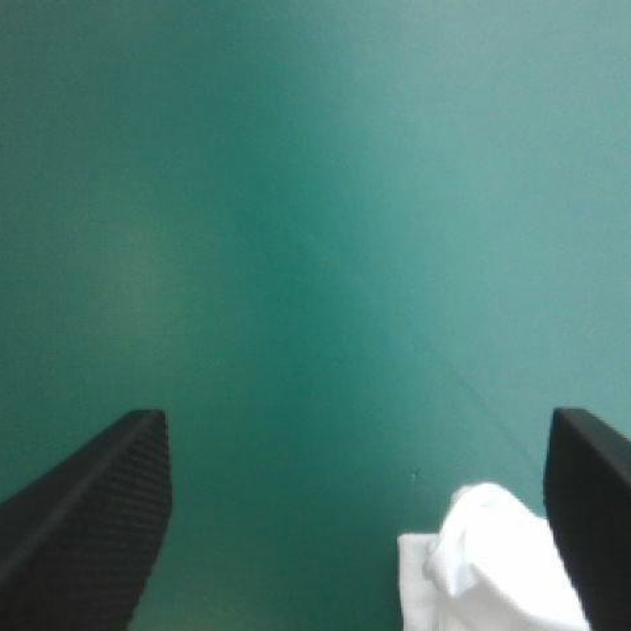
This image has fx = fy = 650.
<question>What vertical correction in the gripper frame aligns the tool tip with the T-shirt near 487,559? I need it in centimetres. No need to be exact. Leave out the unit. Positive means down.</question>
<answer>8</answer>
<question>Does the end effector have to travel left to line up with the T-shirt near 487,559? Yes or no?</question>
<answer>no</answer>
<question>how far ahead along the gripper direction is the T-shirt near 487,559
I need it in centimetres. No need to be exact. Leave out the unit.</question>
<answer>6</answer>
